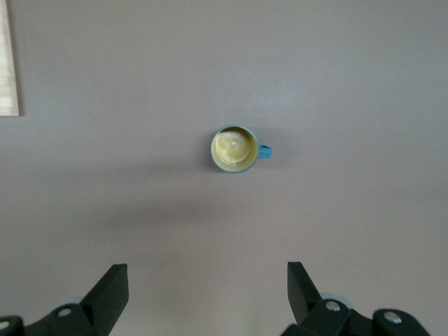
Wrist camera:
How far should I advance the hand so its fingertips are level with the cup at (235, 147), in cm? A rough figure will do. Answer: 39 centimeters
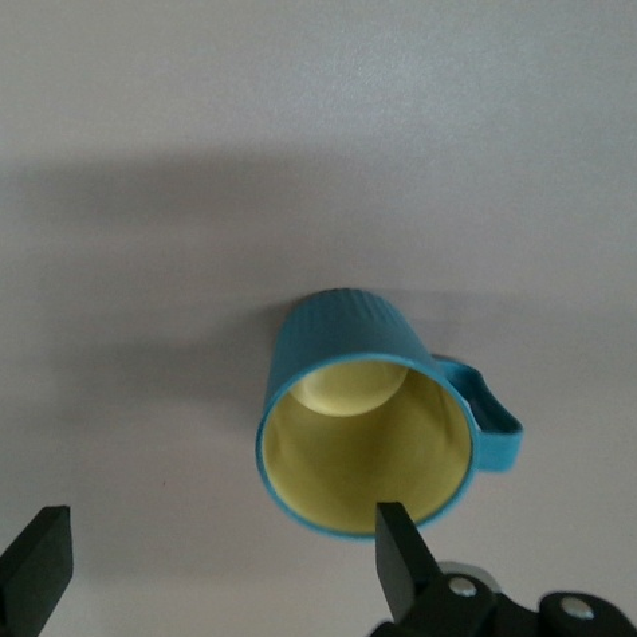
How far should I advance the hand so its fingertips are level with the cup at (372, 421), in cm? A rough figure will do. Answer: 11 centimeters
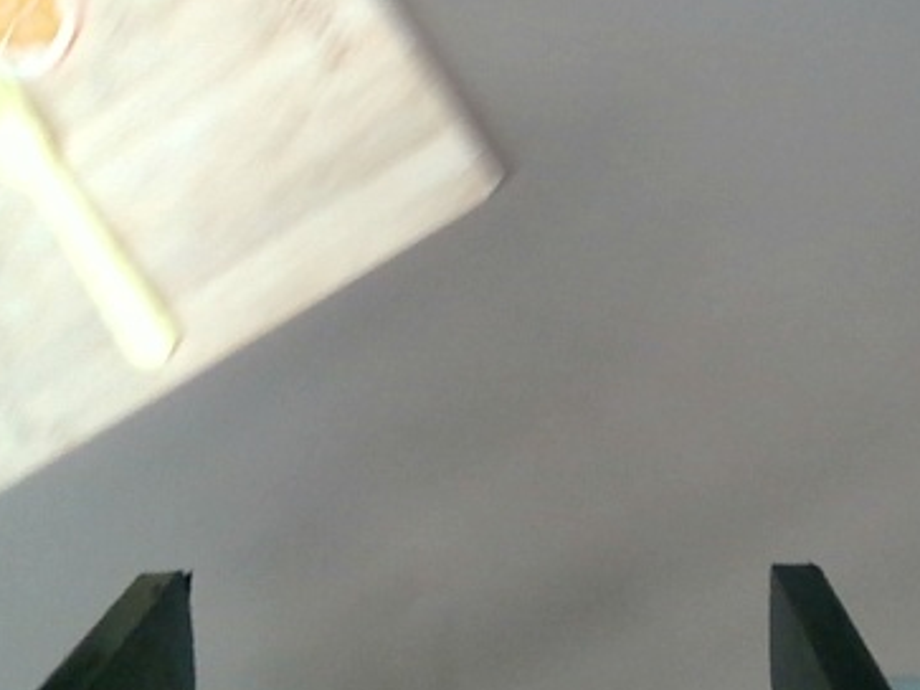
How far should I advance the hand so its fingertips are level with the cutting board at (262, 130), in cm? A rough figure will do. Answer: 30 centimeters
